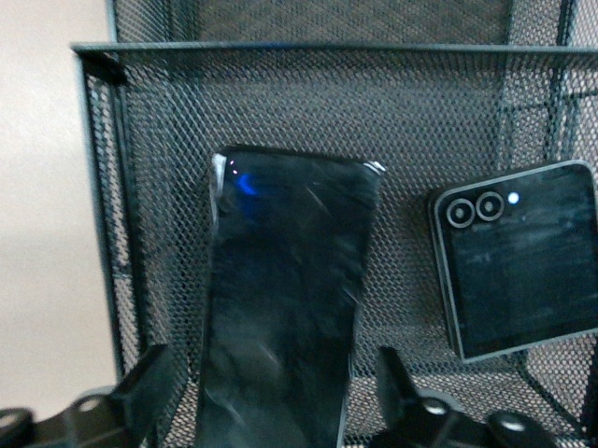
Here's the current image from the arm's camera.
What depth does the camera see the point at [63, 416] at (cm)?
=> about 10.5 centimeters
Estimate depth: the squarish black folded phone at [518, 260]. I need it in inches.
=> about 6.4 inches
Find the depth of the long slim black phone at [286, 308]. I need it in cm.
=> about 15.5 centimeters
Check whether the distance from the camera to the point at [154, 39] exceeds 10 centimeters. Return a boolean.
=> true
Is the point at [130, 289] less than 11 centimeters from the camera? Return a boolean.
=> false
